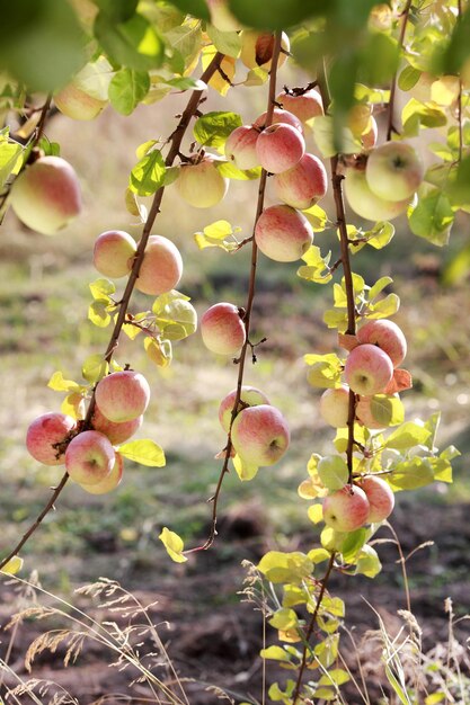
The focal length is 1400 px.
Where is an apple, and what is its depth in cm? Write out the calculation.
Location: (46, 195)
Edges: (40, 232), (54, 157)
Apparent size = √((54 − 40)² + (232 − 157)²) = 76 px
Physical size ≈ 6.8 cm
Depth = focal length × physical size / apparent size = 1400 × 6.8 / 76 = 125.3 cm
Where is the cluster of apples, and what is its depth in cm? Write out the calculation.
Location: (335, 411)
Edges: (351, 531), (373, 321)
Apparent size = √((373 − 351)² + (531 − 321)²) = 211 px
Physical size ≈ 24.1 cm
Depth = focal length × physical size / apparent size = 1400 × 24.1 / 211 = 159.9 cm
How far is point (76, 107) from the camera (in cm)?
146.4
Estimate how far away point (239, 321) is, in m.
1.647
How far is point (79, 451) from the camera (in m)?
1.548
